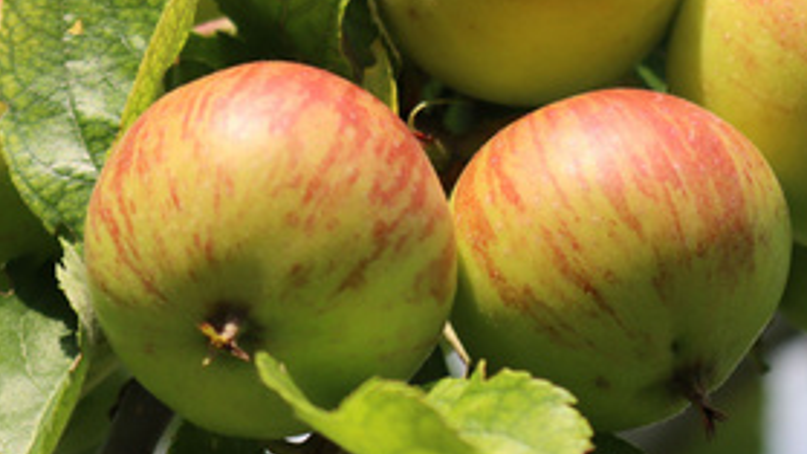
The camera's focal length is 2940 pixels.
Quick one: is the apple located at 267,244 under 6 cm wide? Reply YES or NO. YES
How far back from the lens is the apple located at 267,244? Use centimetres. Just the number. 36.6
